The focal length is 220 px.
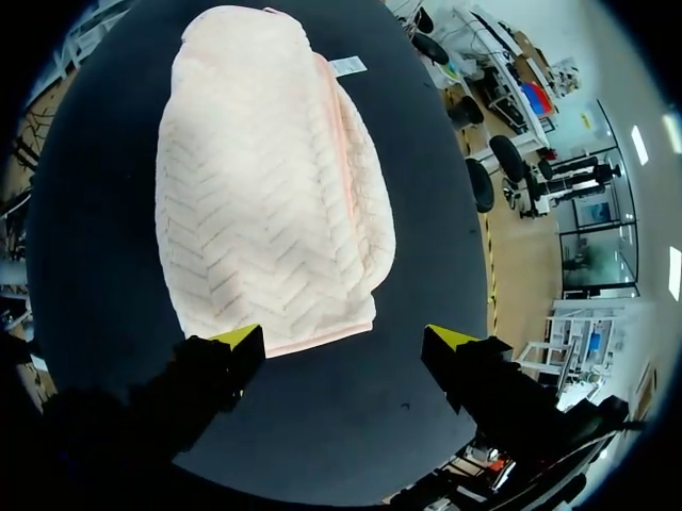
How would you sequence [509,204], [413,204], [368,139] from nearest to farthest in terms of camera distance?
1. [368,139]
2. [413,204]
3. [509,204]

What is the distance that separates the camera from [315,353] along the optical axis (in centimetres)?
19.3

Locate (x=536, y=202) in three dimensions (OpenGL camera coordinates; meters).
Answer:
(1.994, 0.528, -1.681)

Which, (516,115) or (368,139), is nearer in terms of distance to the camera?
(368,139)

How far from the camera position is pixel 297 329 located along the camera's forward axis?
0.153 metres

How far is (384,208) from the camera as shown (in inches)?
8.78

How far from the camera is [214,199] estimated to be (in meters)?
0.141

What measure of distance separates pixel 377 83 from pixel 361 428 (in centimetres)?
45.0

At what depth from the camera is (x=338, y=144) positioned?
198 millimetres

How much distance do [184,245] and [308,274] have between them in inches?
3.73

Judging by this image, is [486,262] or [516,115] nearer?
[486,262]

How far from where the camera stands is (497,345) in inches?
2.50

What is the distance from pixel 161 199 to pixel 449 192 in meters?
0.326

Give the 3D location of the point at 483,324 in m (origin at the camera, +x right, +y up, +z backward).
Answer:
(0.223, -0.116, -0.304)

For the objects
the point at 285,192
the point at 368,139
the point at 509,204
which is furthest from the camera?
the point at 509,204

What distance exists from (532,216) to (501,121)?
4.212 feet

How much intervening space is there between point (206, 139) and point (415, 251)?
237 mm

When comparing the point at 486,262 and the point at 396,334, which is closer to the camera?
the point at 396,334

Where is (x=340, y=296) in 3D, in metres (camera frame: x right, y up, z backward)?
(-0.005, -0.033, -0.169)

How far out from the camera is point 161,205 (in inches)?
4.69

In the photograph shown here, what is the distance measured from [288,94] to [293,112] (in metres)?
0.024

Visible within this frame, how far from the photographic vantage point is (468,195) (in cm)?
30.3

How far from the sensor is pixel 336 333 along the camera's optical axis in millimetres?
157
